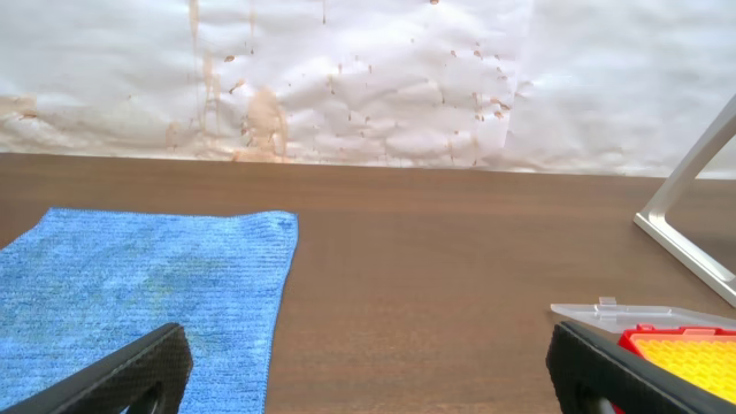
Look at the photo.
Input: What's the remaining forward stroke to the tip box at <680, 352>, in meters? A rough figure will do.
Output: 0.12 m
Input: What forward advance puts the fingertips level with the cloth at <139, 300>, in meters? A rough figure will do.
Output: 0.17 m
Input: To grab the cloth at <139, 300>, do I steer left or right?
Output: left
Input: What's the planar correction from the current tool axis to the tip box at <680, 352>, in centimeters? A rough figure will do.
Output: right: 21 cm and down: 12 cm
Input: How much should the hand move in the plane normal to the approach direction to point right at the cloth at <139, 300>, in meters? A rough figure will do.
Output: left: 0.21 m and down: 0.15 m
